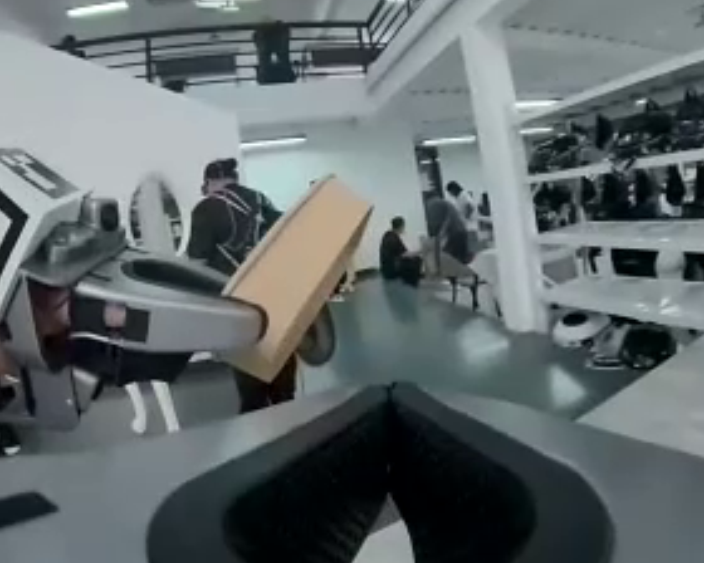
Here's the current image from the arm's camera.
Prompt: I need to know: is the container at (x=295, y=267) over 0.33 m from the camera? Yes or no? (Use 'unknown' if it's out of view.)
Response: no

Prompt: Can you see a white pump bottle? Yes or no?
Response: no

